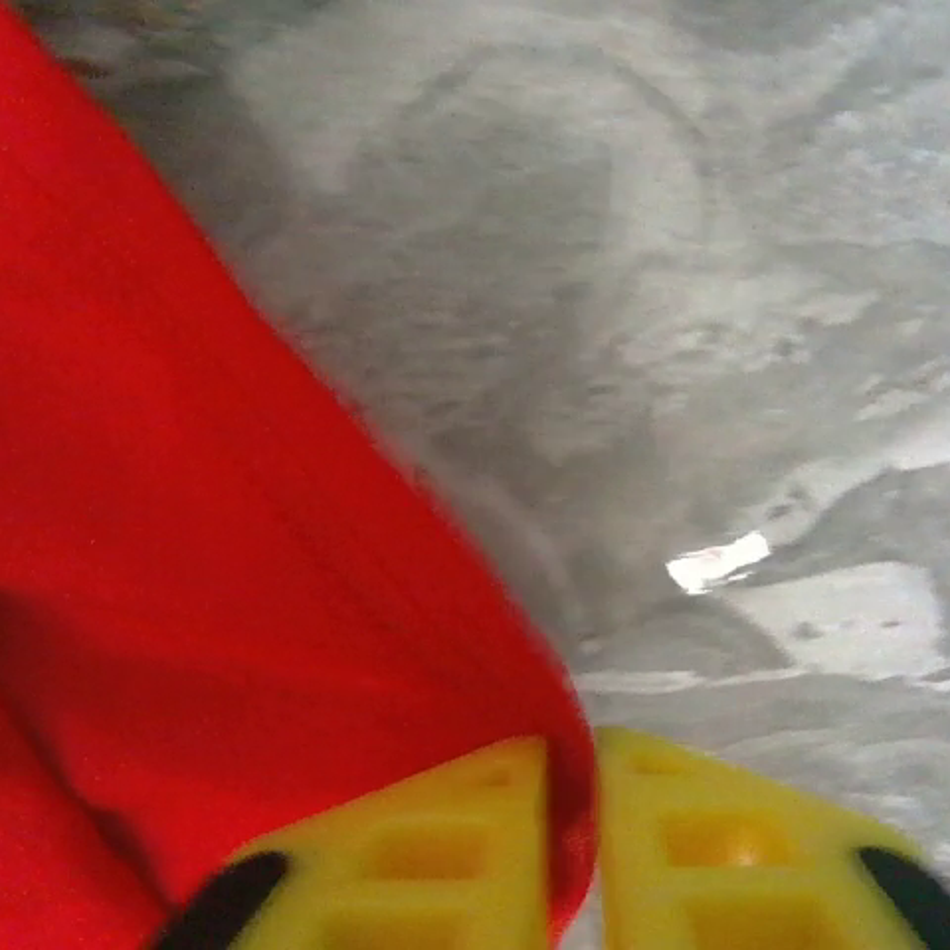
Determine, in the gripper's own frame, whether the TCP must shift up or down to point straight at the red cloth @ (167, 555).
up

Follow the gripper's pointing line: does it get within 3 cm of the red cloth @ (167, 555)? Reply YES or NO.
NO

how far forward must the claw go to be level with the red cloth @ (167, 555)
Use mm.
about 10 mm

